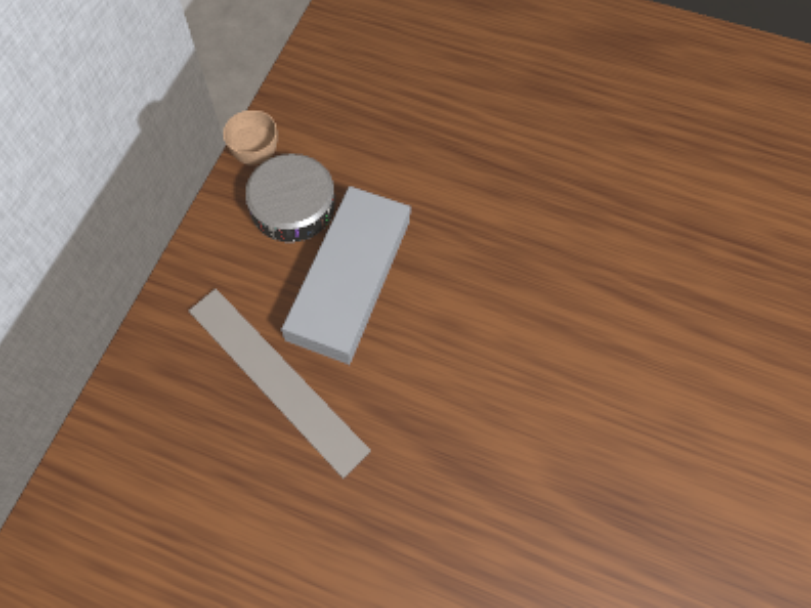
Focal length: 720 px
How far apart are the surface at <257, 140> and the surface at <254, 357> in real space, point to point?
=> Around 23.7 centimeters
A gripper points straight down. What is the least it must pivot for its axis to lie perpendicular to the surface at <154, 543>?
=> Around 0 deg
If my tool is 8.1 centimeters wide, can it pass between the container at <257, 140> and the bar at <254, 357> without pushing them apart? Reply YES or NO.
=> YES
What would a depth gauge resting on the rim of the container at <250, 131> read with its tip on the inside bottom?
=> Around 2.1 centimeters
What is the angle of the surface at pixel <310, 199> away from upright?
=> Around 89 deg
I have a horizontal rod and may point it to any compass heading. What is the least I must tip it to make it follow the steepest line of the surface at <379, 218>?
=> Around 0 deg
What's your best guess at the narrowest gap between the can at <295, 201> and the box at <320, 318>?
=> Around 0.9 centimeters
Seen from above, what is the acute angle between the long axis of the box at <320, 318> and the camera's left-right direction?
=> Around 70 deg
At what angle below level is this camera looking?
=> Around 67 deg
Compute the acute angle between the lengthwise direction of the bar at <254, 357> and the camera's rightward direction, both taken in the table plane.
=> Around 45 deg
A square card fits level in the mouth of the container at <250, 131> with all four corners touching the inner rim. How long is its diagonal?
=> Around 5.2 centimeters
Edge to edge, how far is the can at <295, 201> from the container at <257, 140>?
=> Around 1.6 centimeters
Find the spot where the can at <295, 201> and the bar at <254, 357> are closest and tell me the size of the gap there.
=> Around 7.1 centimeters
